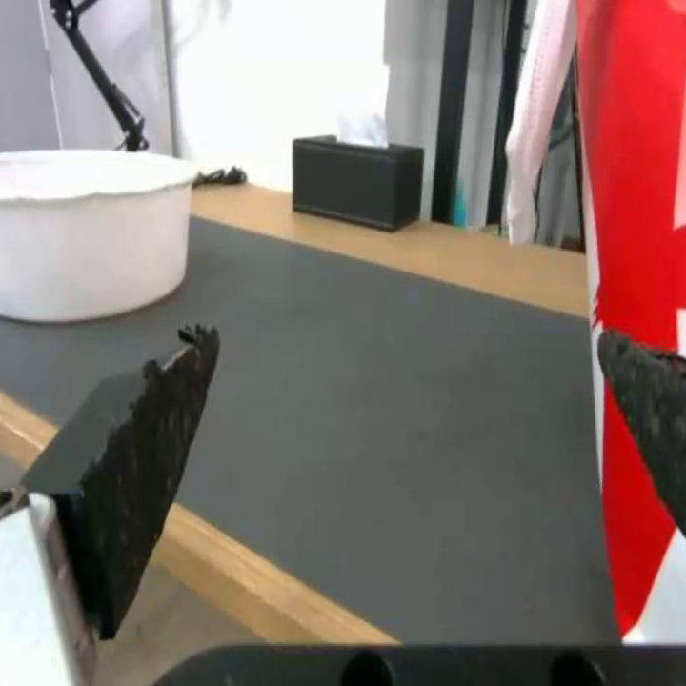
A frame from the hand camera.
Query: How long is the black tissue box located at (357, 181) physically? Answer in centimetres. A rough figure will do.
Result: Approximately 23 cm.
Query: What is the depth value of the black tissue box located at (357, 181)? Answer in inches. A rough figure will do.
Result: Approximately 30 in.
